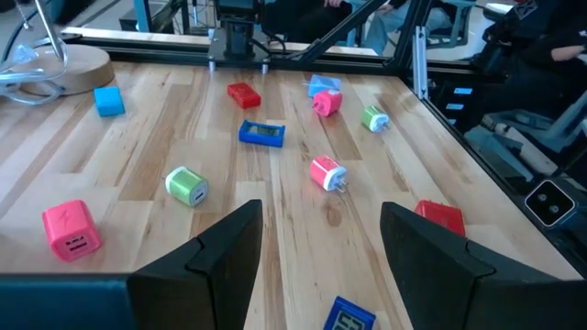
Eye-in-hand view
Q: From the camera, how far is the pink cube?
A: It's roughly 0.249 m from the lens.
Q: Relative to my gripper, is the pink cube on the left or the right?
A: Left!
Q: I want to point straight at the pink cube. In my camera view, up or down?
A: It has to go down to point at the pink cube.
